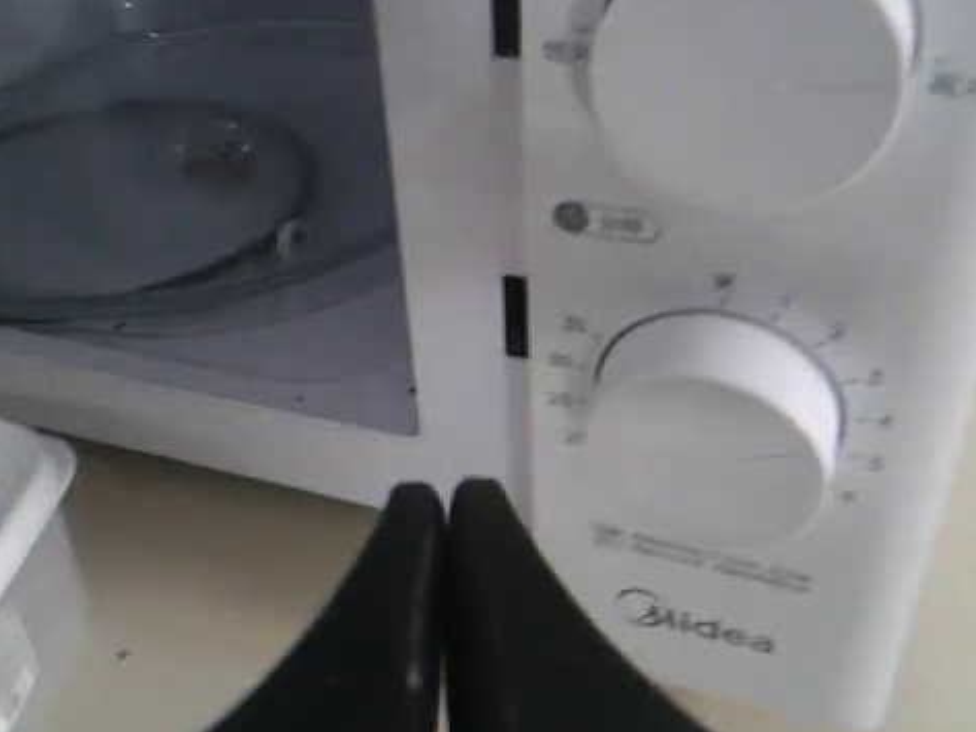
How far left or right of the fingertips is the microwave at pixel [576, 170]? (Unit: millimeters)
23 millimeters to the right
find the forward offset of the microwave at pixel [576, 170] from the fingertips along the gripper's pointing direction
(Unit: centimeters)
7.3 centimeters
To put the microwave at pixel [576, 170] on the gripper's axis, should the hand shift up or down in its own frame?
up
